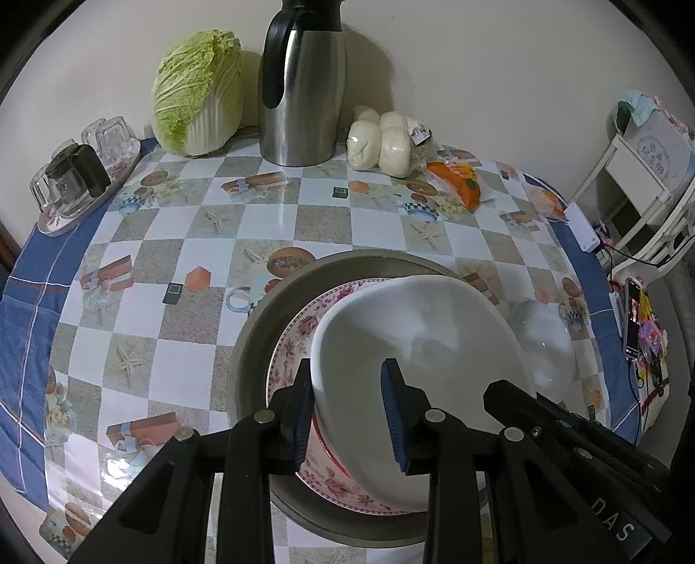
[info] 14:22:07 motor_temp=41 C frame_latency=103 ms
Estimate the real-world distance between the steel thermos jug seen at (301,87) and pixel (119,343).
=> 371 mm
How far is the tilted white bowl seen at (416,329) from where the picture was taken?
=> It's roughly 140 mm from the lens.
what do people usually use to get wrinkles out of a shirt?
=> an iron
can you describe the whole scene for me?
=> a table with a checkered, patterned cloth stands against a pale wall, seen from above. dishes are piled up near the gripper, with food and a jug along the back and a tray of glassware at the left. a white rack and some clutter sit off to the right.
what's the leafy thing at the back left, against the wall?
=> a napa cabbage
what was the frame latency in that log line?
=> the frame latency was 103 ms.
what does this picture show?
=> a black gripper over a table with stacked dishes, and some kitchen items and food near the wall.
